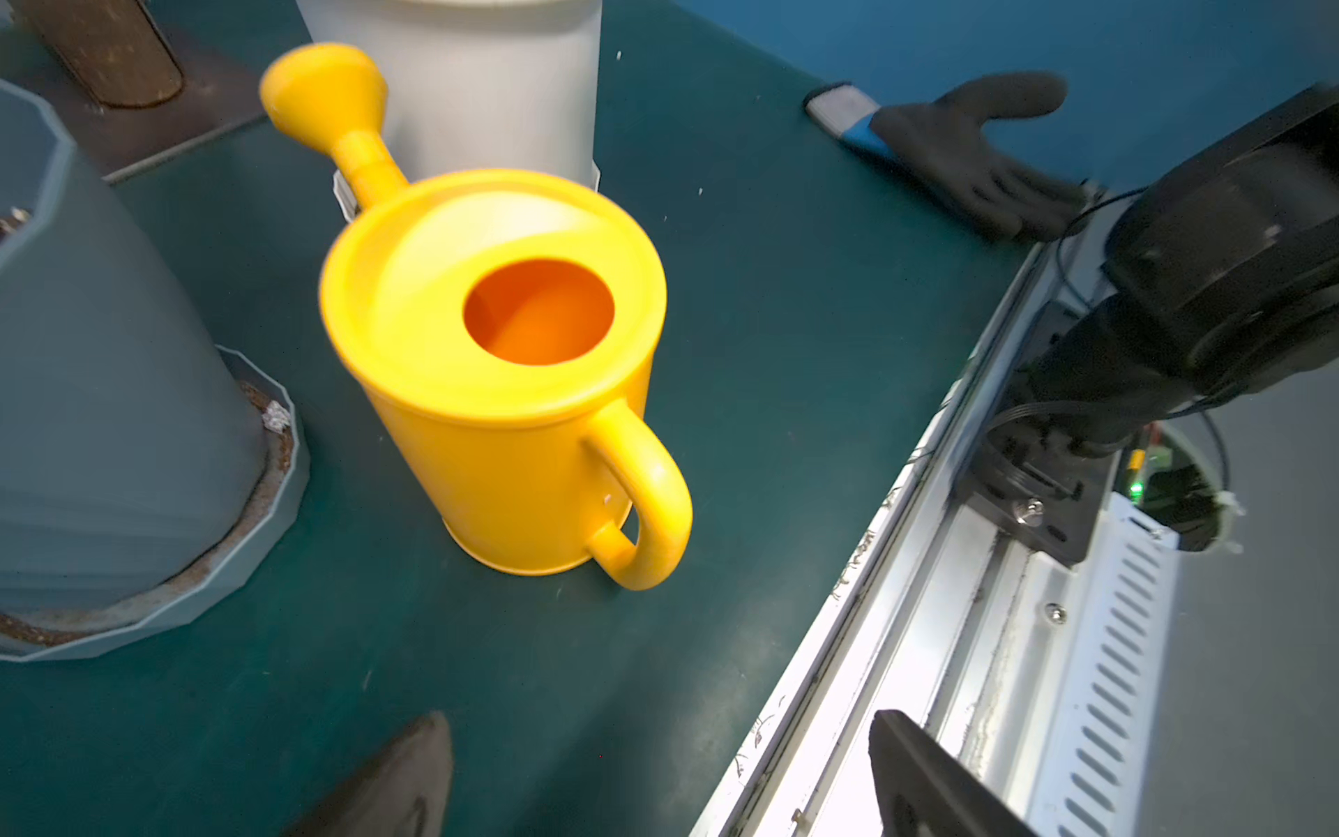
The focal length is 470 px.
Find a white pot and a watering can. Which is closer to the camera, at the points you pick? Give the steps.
White pot: at (490, 68), depth: about 19.8 cm
Watering can: at (495, 280), depth: about 13.4 cm
Compare the depths: 13.4 < 19.8
Closer: watering can
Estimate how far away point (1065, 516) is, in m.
0.256
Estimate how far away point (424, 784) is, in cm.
8.3
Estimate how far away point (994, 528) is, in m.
0.257
